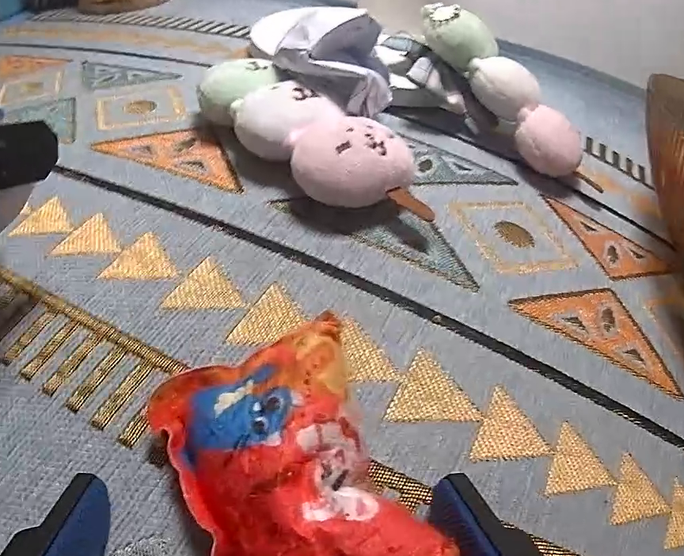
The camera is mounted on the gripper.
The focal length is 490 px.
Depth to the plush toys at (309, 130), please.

0.18 m

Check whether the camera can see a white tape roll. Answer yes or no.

no

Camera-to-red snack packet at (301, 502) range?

0.09 m

